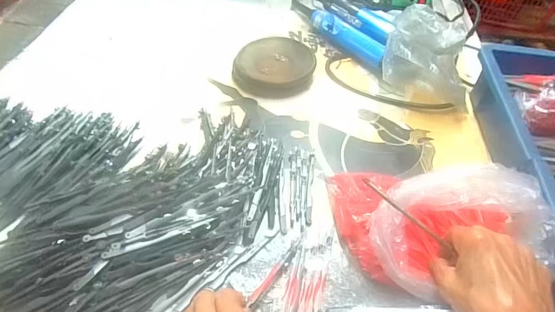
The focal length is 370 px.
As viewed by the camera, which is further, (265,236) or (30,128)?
(30,128)

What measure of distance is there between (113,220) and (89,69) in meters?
0.291

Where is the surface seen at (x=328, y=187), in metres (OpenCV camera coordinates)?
(0.059, 0.037, 0.425)

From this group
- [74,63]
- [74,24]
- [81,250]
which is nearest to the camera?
[81,250]

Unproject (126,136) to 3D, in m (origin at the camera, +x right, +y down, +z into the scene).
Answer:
(-0.184, -0.024, 0.449)

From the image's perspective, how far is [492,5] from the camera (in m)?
0.856

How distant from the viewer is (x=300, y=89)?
54.0 cm

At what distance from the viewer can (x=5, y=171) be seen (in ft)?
1.291

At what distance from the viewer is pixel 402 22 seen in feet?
1.655

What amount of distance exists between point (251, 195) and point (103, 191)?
15.0cm

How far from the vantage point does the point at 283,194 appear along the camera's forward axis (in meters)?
0.414

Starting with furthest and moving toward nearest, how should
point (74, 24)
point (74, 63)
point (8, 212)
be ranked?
point (74, 24), point (74, 63), point (8, 212)

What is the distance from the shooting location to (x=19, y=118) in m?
0.451

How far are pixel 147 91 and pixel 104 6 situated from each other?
0.242 m

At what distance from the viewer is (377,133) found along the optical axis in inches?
19.36

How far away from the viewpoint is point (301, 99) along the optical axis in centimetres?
52.9

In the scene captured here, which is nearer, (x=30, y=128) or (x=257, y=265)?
(x=257, y=265)

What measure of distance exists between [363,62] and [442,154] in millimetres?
198

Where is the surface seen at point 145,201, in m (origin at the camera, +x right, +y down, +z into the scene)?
(-0.128, 0.044, 0.356)

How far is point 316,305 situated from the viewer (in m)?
0.337

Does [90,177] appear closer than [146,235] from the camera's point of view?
No

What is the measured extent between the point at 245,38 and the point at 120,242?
39.8 cm
